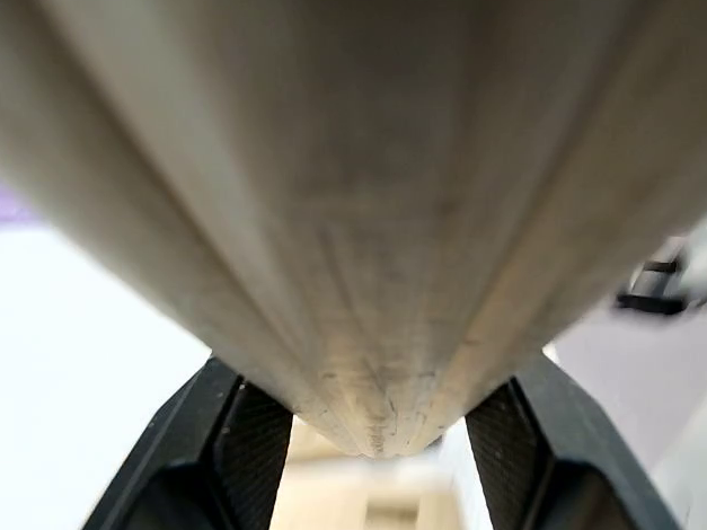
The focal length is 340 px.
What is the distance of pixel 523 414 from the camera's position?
0.185 feet

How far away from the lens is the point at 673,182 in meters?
0.031

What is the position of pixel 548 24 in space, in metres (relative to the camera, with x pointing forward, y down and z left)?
(0.023, -0.016, -0.013)

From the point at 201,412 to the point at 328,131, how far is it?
0.055 metres

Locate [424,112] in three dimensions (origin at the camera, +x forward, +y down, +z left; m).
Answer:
(0.027, -0.012, -0.006)

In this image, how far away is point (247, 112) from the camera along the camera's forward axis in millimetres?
27

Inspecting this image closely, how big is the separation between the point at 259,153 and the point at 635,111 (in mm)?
31

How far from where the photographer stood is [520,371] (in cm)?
6.2

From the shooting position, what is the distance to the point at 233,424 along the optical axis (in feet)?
0.194

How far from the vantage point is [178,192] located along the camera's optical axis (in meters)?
0.033

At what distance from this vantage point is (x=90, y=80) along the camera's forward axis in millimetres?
27

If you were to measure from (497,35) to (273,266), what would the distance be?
0.029 metres

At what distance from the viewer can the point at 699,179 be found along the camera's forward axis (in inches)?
1.22

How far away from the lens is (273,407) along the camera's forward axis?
0.233 ft

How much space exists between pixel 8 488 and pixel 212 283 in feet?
1.163

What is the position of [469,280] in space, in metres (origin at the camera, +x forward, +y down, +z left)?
(0.040, 0.002, -0.014)

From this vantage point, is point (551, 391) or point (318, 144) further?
point (551, 391)

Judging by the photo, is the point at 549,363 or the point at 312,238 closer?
the point at 312,238

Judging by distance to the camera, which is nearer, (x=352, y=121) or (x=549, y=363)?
(x=352, y=121)
